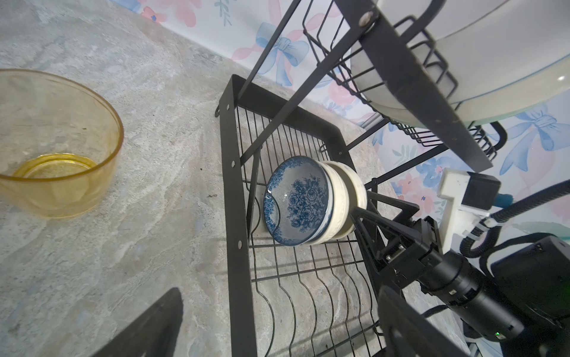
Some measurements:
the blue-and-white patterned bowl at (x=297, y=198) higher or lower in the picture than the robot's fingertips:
higher
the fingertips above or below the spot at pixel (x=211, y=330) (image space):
above
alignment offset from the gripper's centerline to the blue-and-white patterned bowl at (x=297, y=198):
3.0 centimeters right; 6.9 centimeters down
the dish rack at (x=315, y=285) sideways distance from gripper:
5.9 centimeters right
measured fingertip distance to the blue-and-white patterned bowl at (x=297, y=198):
21.4 centimeters
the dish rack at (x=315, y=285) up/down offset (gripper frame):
19.0 centimeters down
